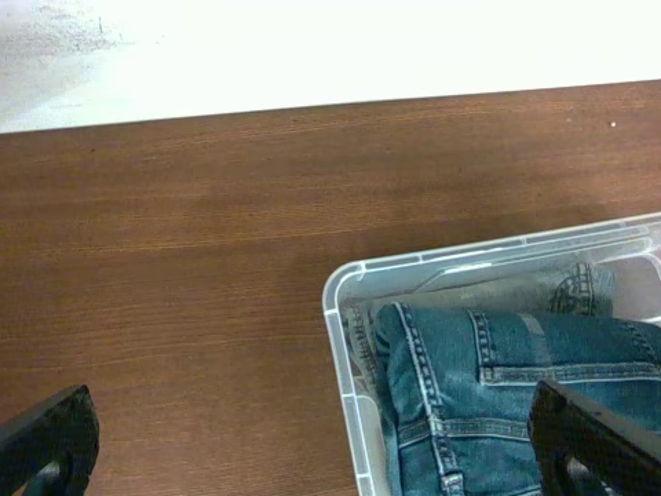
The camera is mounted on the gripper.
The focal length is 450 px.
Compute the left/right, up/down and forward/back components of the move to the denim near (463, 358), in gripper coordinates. 0.108 m to the right / 0.148 m down / 0.193 m forward
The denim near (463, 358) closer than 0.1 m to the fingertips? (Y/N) N
